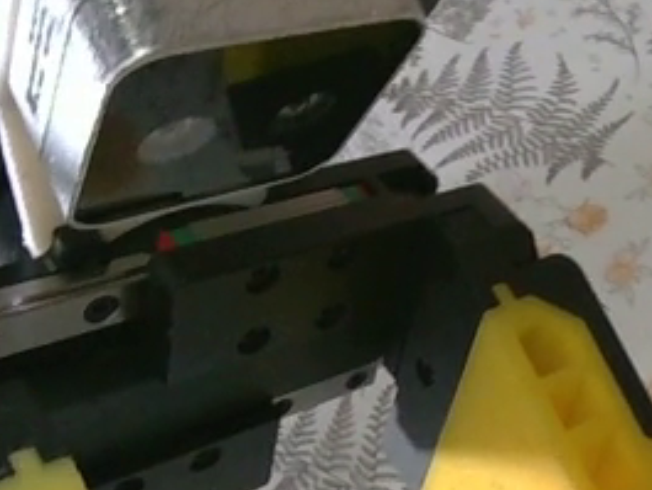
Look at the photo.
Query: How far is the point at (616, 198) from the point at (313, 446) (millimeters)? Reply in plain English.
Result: Approximately 192 mm.
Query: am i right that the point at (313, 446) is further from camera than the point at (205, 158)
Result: yes
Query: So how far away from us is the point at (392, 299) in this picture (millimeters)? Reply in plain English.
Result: The camera is 188 mm from the point at (392, 299).
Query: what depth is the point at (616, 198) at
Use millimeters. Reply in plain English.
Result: Looks like 468 mm.
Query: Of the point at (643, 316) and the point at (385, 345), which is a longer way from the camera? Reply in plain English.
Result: I think the point at (643, 316).
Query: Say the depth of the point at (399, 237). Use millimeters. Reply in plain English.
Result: Depth: 177 mm.
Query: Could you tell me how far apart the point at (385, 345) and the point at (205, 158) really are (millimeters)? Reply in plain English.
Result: About 72 mm, straight-line.
